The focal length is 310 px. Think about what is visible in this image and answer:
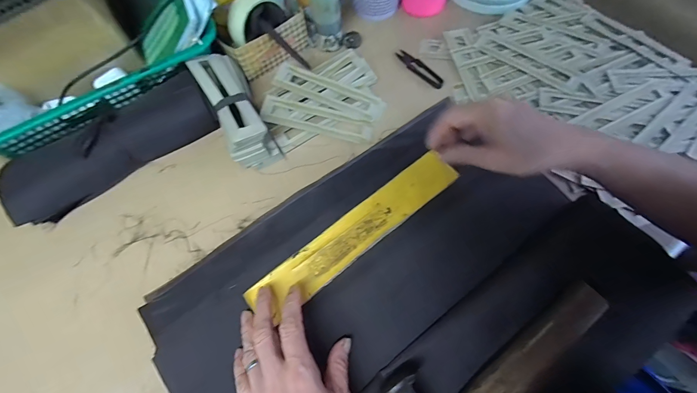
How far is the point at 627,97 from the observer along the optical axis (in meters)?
0.434

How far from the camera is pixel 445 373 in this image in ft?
0.933

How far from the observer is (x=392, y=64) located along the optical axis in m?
0.488

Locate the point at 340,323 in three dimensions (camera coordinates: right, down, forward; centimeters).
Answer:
(-0.9, 12.9, 31.1)

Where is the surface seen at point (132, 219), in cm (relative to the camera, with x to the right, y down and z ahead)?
(-28.2, 2.9, 39.9)

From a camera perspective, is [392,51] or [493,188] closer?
[493,188]

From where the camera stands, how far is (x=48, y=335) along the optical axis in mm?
339

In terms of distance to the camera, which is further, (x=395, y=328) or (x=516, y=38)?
(x=516, y=38)

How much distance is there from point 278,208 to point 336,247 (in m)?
0.096

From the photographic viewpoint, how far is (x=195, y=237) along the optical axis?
0.390 metres

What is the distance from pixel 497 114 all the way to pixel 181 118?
37.9cm

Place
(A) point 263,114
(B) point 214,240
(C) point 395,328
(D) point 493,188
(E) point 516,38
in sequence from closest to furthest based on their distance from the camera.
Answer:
(C) point 395,328
(D) point 493,188
(B) point 214,240
(A) point 263,114
(E) point 516,38

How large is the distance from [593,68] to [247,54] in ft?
1.683

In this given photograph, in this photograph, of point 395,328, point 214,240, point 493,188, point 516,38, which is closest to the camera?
point 395,328

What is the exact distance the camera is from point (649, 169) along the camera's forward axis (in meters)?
0.260

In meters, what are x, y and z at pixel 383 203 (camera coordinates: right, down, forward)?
(0.041, 0.008, 0.354)

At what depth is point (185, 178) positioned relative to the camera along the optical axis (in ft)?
1.385

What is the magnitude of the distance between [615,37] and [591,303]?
445 millimetres

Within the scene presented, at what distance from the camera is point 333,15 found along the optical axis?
454 mm

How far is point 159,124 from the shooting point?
0.401 meters

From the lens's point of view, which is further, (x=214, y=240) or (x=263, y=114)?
(x=263, y=114)

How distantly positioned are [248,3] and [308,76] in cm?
12.2

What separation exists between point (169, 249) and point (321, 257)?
200 millimetres
